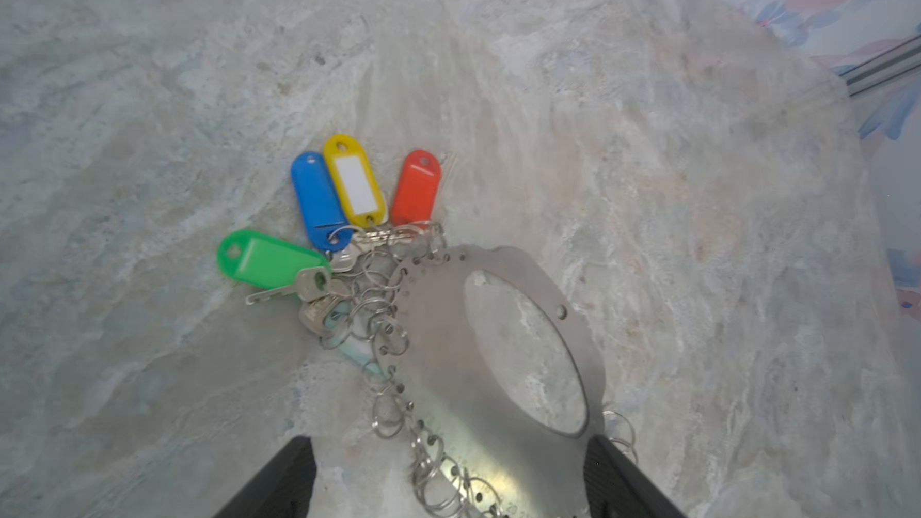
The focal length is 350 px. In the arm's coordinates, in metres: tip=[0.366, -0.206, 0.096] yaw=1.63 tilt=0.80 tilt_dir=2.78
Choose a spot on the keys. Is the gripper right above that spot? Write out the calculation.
Keys: at (344, 259)
Where the gripper would land: (379, 409)
Gap right in the picture ≈ -0.021 m
Gap up in the picture ≈ 0.067 m
Picture right, in the arm's axes = (cos(yaw), sin(yaw)) = (cos(1.63), sin(1.63)) = (-0.059, 0.998)
Picture up, in the arm's axes = (-sin(yaw), cos(yaw)) = (-0.998, -0.059)
Move = gap right × picture right + gap up × picture up = -0.021 × (-0.059, 0.998) + 0.067 × (-0.998, -0.059) = (-0.066, -0.025) m
Target = tip + move = (0.366, -0.206) + (-0.066, -0.025) = (0.300, -0.231) m
Distance to move = √((-0.066)² + (-0.025)²) = 0.071 m
Lined up (within 0.02 m)? 0.071 ≥ 0.02, so no
